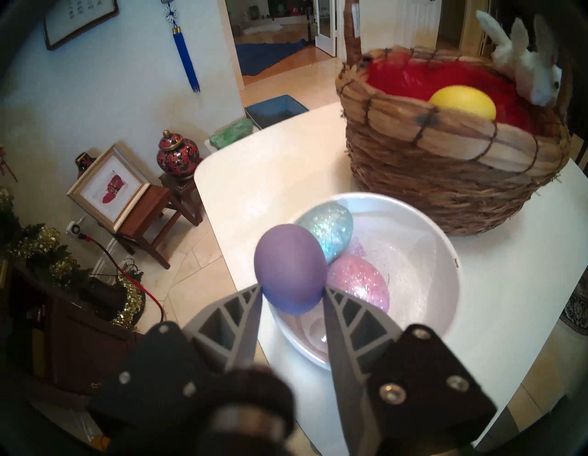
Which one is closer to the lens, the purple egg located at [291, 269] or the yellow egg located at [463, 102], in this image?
purple egg
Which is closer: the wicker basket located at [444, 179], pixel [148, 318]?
wicker basket located at [444, 179]
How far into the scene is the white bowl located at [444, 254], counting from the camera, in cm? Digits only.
15.5
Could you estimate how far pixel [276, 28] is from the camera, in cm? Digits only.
394.0
